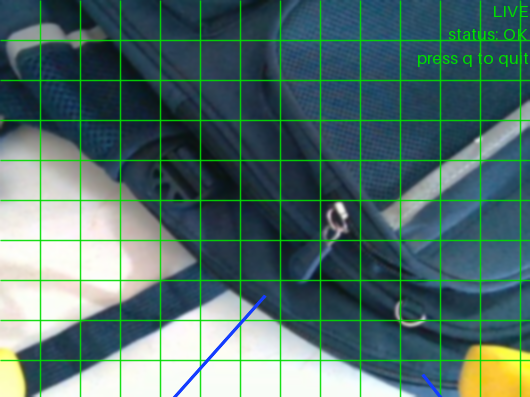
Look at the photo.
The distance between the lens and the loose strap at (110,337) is 9.2 inches.
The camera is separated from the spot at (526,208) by 7.7 inches.
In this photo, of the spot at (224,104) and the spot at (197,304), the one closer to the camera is the spot at (224,104).
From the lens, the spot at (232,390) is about 9.7 inches away.
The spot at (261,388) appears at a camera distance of 9.8 inches.
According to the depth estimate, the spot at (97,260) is 9.6 inches from the camera.
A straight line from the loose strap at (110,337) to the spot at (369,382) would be 6.1 inches long.
